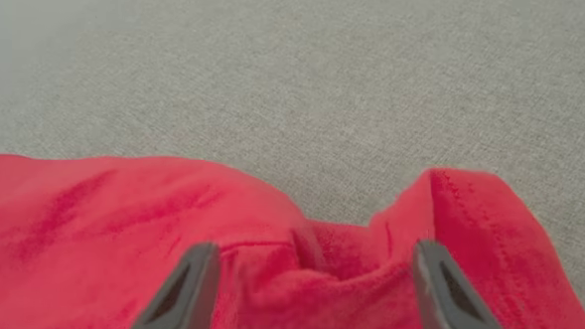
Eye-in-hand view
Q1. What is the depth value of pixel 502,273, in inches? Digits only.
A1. 4.9

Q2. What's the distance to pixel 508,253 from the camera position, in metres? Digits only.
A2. 0.124

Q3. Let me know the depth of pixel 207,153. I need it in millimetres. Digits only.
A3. 230

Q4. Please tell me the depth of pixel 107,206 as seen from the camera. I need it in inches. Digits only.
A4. 6.2

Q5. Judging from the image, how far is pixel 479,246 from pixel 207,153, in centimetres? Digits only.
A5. 14.0

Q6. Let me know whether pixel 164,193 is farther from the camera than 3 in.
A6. Yes.

